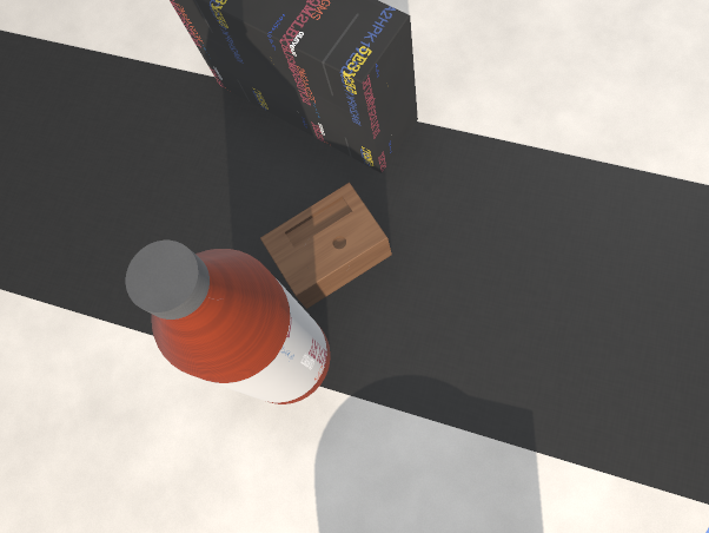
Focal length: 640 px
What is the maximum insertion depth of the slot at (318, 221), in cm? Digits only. 0.4
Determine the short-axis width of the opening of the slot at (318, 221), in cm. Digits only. 1.4
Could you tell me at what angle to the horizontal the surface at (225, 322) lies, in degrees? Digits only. 65
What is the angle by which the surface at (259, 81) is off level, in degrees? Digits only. 90
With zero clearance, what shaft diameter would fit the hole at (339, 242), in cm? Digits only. 0.9
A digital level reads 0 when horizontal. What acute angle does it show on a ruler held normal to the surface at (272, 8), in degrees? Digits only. 90
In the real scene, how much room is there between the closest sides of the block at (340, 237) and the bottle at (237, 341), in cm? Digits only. 0.5
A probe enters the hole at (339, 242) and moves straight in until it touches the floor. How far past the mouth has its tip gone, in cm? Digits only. 0.3
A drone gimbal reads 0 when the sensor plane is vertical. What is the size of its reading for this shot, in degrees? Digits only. 71
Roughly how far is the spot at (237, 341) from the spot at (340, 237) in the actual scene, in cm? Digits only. 15.9
